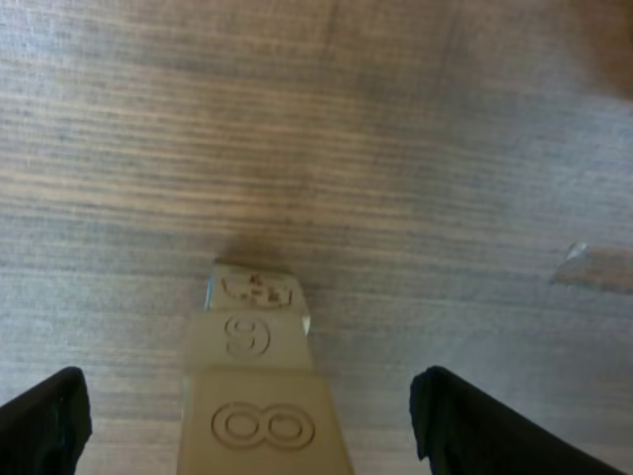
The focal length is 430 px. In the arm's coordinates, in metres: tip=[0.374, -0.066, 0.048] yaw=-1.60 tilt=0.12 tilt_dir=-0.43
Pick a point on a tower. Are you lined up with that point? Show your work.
Tower: at (244, 335)
Where the gripper would land: (253, 390)
Gap right in the image ~ -0.002 m
Gap up in the image ~ 0.004 m
Image right, in the arm's axes = (cos(yaw), sin(yaw)) = (cos(-1.60), sin(-1.60)) = (-0.029, -1.000)
Image up, in the arm's axes = (-sin(yaw), cos(yaw)) = (1.000, -0.029)
Move = gap right * image right + gap up * image up = -0.002 * (-0.029, -1.000) + 0.004 * (1.000, -0.029) = (0.004, 0.002) m
Target = tip + move = (0.374, -0.066) + (0.004, 0.002) = (0.378, -0.064) m
Distance to move = sqrt(0.004**2 + 0.002**2) = 0.004 m
Lined up (within 0.02 m)? 0.004 < 0.02, so yes
